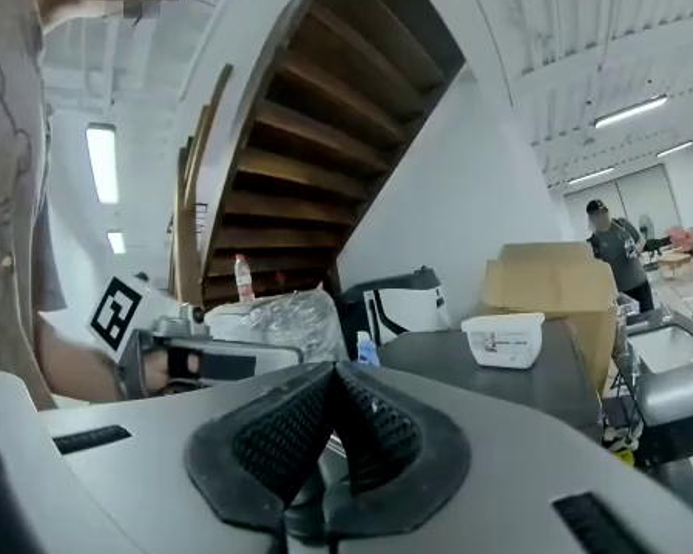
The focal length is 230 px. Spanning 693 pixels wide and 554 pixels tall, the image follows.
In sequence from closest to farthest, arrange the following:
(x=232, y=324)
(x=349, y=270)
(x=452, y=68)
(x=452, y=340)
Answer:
(x=452, y=340) → (x=232, y=324) → (x=452, y=68) → (x=349, y=270)

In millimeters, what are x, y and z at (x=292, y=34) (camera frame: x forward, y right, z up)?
(649, -215, 1001)

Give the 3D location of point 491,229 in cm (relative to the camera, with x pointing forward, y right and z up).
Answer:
(150.5, 104.5, 32.1)

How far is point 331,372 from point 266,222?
167.6cm

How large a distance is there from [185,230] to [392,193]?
163.0 cm

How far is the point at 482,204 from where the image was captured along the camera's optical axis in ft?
4.977

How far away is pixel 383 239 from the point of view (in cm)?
196.0

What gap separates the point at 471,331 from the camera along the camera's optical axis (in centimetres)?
47.2

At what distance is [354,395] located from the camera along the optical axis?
0.093 m

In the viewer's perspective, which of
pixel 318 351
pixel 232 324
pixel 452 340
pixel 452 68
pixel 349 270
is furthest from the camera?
pixel 349 270

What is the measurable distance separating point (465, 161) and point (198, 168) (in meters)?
1.901

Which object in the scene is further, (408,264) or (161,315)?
(408,264)

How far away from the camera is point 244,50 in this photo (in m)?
0.799

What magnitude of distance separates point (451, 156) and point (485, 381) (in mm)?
1691

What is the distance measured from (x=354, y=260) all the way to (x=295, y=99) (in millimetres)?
1449

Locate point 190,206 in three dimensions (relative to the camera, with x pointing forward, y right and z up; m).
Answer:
(1.409, -1.118, 0.489)

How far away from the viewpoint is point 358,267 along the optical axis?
2.164 m

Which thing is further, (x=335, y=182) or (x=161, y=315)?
(x=335, y=182)

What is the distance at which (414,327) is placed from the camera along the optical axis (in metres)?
1.341

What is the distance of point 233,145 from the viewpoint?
3.096ft

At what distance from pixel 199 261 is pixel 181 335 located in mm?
1574

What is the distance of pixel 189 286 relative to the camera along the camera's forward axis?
1.380m

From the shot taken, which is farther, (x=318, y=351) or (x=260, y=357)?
(x=318, y=351)
